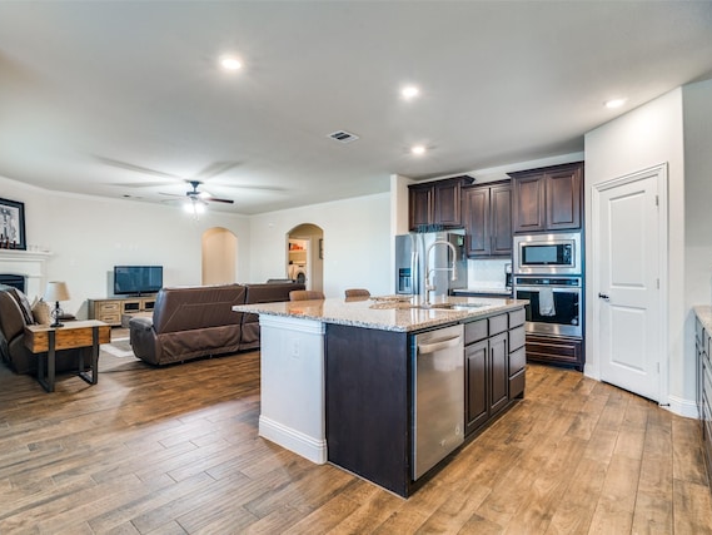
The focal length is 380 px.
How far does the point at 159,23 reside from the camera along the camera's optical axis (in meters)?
2.17

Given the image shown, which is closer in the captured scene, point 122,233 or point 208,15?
point 208,15

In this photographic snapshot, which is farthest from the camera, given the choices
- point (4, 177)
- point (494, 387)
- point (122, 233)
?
point (122, 233)

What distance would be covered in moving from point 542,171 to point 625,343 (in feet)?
6.94

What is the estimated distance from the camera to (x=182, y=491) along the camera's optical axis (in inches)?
78.8

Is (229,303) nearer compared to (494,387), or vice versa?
(494,387)

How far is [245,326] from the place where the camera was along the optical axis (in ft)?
17.2

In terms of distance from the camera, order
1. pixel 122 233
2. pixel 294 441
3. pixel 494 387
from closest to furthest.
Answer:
pixel 294 441 → pixel 494 387 → pixel 122 233

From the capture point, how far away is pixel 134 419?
295 centimetres

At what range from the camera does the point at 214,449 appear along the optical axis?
8.14ft

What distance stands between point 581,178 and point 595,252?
0.92 metres

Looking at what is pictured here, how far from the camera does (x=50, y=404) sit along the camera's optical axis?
127 inches

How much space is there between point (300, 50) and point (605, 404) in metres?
3.73

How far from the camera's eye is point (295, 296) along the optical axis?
3.76 m

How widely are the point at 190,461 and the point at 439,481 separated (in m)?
1.51

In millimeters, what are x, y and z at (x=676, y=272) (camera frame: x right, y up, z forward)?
(2601, -40, 3118)

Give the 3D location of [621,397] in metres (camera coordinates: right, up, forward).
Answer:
(2.42, -1.19, 3.49)

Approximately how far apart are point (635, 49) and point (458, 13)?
133 cm

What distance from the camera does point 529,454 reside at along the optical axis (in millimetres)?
2447

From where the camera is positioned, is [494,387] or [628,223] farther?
[628,223]

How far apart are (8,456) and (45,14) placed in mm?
2659

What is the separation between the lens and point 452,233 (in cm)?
526

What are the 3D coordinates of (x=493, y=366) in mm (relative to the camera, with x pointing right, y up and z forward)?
(1036, -745, 2868)
